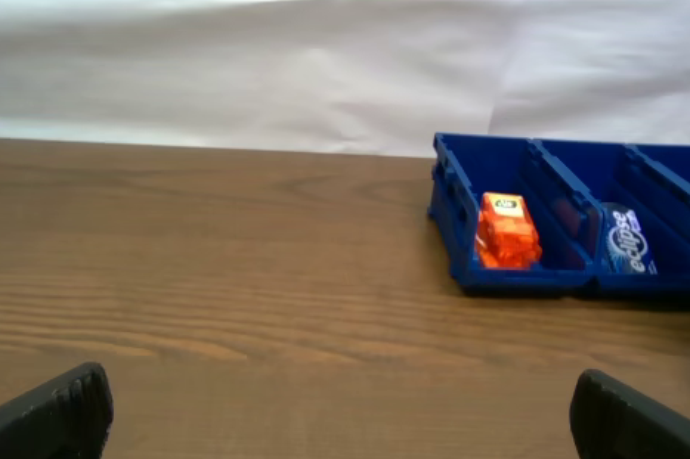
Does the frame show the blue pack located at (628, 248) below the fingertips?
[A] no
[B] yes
[A] no
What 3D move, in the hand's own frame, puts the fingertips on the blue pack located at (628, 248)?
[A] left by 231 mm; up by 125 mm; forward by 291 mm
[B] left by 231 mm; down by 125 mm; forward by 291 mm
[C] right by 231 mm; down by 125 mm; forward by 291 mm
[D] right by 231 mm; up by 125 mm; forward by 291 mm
[C] right by 231 mm; down by 125 mm; forward by 291 mm
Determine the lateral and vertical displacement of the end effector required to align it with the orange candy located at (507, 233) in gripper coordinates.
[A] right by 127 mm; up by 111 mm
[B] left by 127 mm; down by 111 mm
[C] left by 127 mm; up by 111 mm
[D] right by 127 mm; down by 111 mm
[D] right by 127 mm; down by 111 mm
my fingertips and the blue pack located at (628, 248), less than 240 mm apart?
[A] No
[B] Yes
[A] No
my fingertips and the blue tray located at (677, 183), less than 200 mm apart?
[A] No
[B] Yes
[A] No
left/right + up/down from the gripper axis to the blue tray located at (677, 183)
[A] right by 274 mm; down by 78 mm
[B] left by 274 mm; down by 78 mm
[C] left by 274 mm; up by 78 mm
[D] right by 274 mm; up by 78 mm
[A] right by 274 mm; down by 78 mm
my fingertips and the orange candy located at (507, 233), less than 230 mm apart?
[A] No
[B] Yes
[A] No
